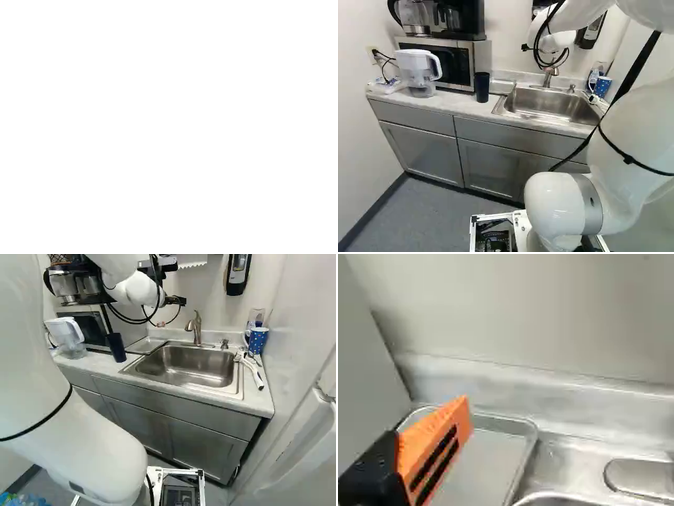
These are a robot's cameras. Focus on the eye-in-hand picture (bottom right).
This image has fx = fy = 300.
Subtracting the depth of point <349, 492> from that of the wall at <637, 262> gives 18.8 centimeters.
Of the two, point <608, 402> and point <452, 350>, the one nearest the camera is point <608, 402>.
Relative to the camera, point <596, 325> sits at a depth of 39.2 centimeters.
The distance from the camera to point <529, 359> is 48.4 centimeters.
The distance from point <596, 325> to the wall at <637, 262> is 10.8 centimeters.
Taking depth into account, point <532, 353> and point <623, 265> are 20.4 centimeters apart.
Straight-line distance, point <529, 359> to point <452, 350>: 13.9 centimeters.
